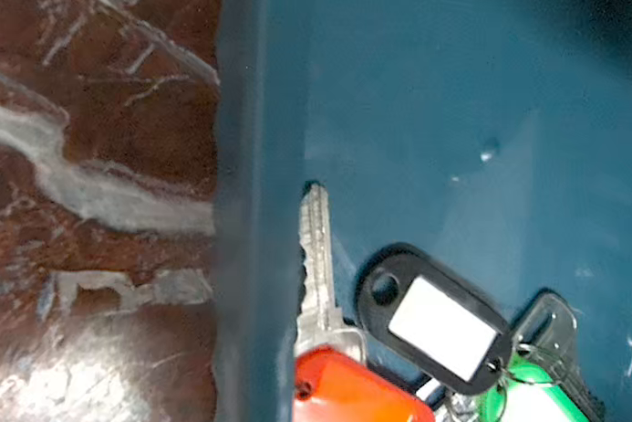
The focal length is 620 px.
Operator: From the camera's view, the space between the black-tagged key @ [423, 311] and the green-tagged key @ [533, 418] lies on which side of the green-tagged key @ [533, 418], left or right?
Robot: left
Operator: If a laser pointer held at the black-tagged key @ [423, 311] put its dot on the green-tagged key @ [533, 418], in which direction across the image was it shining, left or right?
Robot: right
